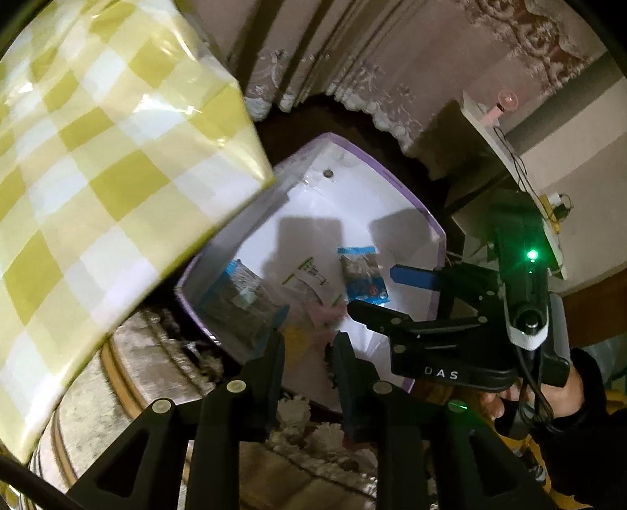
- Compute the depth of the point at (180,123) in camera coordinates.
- Approximately 0.194 m.
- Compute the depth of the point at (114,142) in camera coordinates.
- Approximately 0.158 m.
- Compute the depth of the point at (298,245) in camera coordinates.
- Approximately 0.363 m.
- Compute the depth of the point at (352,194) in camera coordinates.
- Approximately 0.402 m.
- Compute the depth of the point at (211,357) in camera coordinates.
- Approximately 0.152 m.
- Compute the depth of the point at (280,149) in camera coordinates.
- Approximately 1.100 m.
